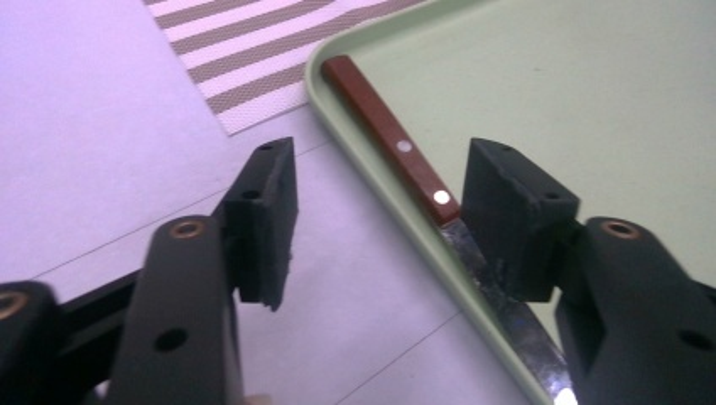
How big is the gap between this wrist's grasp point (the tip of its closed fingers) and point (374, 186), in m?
0.044

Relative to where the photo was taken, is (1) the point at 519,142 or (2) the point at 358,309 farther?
(1) the point at 519,142

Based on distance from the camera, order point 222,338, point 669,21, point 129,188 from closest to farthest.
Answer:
1. point 222,338
2. point 129,188
3. point 669,21

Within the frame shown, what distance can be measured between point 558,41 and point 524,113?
6.5 centimetres

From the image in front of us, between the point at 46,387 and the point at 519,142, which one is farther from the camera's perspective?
the point at 519,142

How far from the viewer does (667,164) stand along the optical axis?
0.178 m

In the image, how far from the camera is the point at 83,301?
0.234ft

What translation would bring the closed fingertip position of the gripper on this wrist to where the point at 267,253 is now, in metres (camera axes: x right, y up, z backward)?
(-0.025, -0.016, 0.024)

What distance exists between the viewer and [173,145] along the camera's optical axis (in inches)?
6.39

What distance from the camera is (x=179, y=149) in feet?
0.530

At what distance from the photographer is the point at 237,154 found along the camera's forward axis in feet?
0.535

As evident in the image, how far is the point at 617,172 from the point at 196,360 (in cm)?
19.4

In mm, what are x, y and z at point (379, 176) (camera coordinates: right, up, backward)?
(9, 12, -160)

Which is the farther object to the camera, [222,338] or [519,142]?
[519,142]

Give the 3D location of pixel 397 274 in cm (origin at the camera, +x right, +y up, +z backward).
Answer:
(1.5, -2.8, -14.4)

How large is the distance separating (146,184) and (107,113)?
0.148ft

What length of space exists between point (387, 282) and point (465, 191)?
48 mm

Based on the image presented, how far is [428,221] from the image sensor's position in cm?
15.1

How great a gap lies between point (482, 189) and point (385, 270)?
5.6 centimetres

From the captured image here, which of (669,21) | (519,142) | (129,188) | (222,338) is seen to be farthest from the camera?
(669,21)

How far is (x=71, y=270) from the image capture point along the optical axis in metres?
0.134

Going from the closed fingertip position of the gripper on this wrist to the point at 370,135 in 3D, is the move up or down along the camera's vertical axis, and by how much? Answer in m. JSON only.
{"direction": "up", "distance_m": 0.025}

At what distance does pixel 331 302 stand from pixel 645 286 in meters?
0.097

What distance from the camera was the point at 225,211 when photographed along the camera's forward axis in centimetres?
8.1

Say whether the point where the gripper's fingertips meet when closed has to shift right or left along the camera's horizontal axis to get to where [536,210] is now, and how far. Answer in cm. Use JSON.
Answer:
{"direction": "right", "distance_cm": 3.5}

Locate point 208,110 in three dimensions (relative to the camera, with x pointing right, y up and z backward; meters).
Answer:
(-0.071, 0.044, -0.173)

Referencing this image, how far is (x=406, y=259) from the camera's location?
0.147 metres
